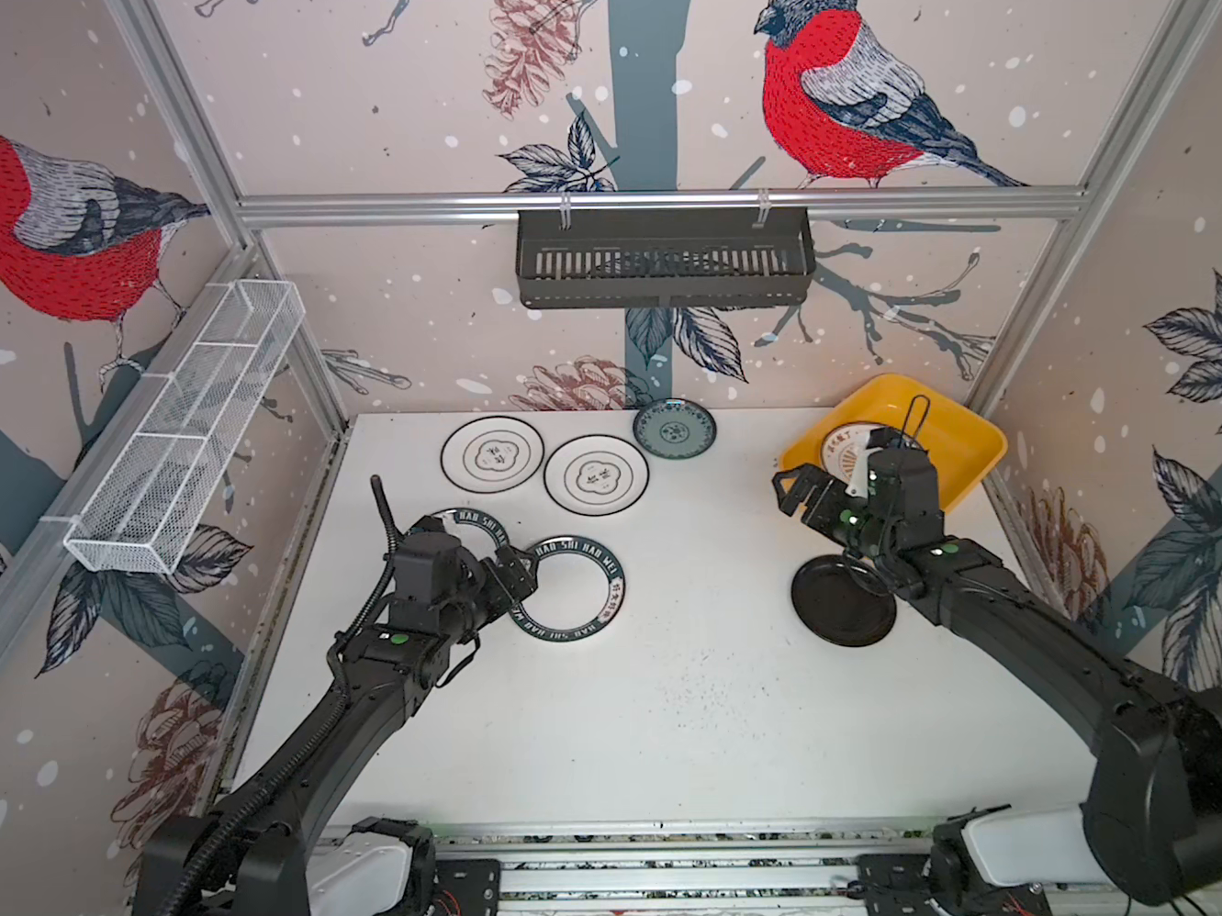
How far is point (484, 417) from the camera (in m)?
1.217
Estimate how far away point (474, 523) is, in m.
1.068
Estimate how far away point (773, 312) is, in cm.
111.7
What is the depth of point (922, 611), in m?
0.631
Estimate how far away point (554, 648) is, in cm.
93.4
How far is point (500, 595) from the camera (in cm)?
76.0
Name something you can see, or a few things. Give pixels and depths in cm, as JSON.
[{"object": "black hanging wire basket", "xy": [566, 259], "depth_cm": 95.2}, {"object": "white plate black rings", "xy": [480, 454], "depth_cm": 117.1}, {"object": "black round plate", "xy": [838, 597], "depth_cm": 96.8}, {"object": "small teal patterned plate", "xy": [668, 428], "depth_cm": 121.2}]
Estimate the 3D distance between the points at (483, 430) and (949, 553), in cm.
81.1
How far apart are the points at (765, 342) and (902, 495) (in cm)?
57.4
